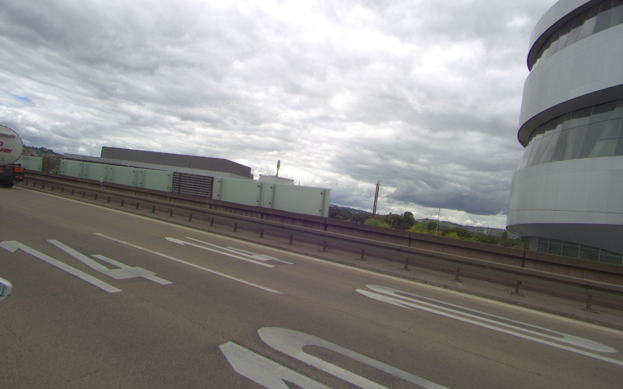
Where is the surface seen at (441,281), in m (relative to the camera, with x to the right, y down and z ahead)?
(3.16, 1.87, 7.88)

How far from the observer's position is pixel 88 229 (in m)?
8.78

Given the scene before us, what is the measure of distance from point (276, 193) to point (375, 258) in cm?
473

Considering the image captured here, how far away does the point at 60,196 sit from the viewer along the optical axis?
59.1 feet

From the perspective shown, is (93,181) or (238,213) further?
(93,181)

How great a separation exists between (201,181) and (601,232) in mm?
40854

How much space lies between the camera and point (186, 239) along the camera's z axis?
9533 millimetres

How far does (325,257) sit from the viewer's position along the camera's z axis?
30.6 feet

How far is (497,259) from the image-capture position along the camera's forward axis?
875 cm

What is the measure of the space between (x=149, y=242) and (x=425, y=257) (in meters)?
7.18

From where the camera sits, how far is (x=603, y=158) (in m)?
34.3

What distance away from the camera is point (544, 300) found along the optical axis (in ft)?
24.0

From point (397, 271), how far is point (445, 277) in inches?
52.4

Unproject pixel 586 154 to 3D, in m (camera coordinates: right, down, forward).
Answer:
(30.73, -5.30, 35.90)

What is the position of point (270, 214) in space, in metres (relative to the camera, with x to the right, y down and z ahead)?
(-1.73, 0.45, 12.86)

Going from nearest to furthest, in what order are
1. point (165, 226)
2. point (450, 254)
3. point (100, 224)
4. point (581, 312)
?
point (581, 312) → point (450, 254) → point (100, 224) → point (165, 226)

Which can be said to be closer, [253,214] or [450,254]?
[450,254]

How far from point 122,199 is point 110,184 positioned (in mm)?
3857

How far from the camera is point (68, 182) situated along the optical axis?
21510 millimetres

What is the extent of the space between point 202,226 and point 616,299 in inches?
481

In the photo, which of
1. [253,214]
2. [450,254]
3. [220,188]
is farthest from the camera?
[220,188]

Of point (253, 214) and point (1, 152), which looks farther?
point (1, 152)

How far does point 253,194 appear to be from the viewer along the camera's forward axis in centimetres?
1341
